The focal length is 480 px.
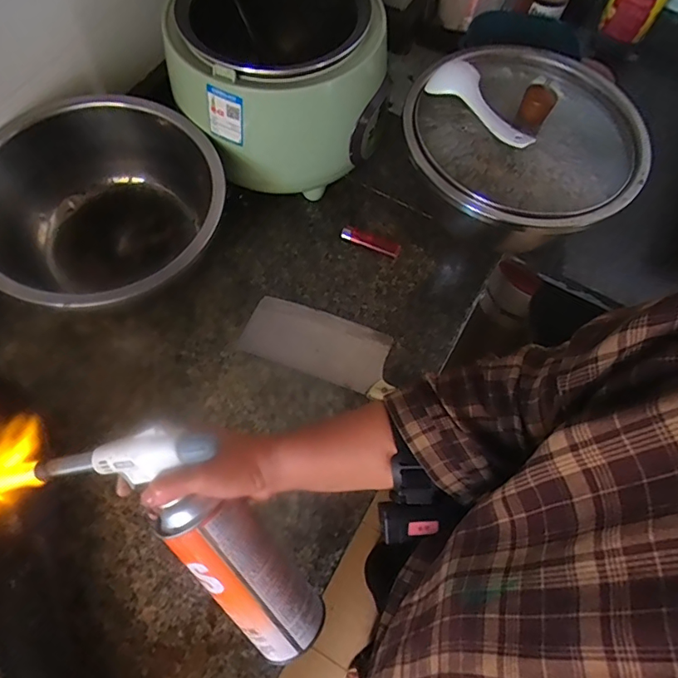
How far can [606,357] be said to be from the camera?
234mm

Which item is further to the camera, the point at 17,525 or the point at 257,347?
the point at 257,347

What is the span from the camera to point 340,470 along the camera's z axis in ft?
1.22

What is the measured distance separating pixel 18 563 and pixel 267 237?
470 mm

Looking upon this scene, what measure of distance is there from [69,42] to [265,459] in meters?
0.62

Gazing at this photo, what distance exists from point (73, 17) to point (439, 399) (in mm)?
663

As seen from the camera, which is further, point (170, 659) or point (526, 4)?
point (526, 4)

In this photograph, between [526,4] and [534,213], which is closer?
[534,213]

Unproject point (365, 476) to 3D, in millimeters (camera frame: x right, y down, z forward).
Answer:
(20, 106, 374)

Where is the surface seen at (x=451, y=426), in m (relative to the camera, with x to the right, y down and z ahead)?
(0.081, 0.063, 0.348)

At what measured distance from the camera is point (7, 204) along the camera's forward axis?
0.54 meters

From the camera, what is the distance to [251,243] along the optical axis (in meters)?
0.68

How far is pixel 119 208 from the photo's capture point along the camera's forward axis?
69.5 cm

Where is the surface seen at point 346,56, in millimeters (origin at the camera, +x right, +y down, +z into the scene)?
(9, -344, 588)

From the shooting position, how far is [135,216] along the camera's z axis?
69.2 cm

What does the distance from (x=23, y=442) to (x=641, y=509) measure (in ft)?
1.70

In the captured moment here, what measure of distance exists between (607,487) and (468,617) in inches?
3.80

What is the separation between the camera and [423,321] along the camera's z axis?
0.64 m

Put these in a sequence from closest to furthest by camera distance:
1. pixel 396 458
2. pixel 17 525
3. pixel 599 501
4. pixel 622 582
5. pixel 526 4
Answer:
pixel 622 582, pixel 599 501, pixel 396 458, pixel 17 525, pixel 526 4

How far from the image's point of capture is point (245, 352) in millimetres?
614

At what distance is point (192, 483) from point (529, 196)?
485 millimetres

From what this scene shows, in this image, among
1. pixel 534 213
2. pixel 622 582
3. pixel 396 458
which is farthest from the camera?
pixel 534 213

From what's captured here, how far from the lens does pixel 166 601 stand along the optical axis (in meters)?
0.50
